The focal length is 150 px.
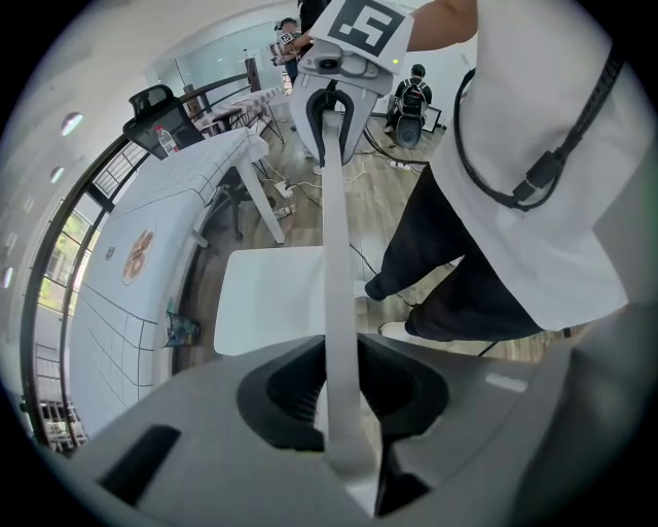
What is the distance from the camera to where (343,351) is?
0.094 m

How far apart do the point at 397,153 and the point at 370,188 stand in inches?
34.40

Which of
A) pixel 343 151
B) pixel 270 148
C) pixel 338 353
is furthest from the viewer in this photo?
pixel 270 148

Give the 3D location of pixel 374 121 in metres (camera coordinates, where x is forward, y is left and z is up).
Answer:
(2.150, -0.752, 2.490)

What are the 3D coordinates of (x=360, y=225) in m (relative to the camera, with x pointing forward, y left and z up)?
(1.150, -0.213, 0.274)

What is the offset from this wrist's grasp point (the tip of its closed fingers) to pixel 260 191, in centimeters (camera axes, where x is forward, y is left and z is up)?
(59.6, 37.0, 40.8)

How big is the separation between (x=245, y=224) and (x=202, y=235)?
43.5 centimetres

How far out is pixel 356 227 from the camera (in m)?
1.141

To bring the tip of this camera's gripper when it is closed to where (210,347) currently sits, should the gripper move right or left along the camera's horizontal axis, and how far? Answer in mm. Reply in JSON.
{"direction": "left", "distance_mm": 813}

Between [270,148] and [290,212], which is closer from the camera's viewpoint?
[290,212]

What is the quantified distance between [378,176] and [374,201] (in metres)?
0.386

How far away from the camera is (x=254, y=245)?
43.18 inches

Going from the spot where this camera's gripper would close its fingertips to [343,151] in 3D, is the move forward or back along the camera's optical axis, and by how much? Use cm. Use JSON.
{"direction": "forward", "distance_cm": 6.2}

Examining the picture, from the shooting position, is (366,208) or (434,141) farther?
(434,141)

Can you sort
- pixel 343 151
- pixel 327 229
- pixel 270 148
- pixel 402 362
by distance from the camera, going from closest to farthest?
pixel 402 362, pixel 327 229, pixel 343 151, pixel 270 148

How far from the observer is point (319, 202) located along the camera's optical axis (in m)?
1.265

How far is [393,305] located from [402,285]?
1.261 feet

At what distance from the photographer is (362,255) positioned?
1.041 meters

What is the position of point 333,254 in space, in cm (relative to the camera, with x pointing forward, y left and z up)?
(11.7, -0.1, 0.6)

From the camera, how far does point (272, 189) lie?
134.2 centimetres

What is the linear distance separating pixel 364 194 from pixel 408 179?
0.566 meters

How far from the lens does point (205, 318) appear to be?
0.872 m

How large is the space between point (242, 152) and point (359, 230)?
878 millimetres

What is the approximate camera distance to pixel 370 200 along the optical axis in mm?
1267

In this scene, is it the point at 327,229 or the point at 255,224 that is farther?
the point at 255,224

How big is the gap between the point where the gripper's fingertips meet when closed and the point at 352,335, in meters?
0.014

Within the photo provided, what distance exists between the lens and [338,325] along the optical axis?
0.100 metres
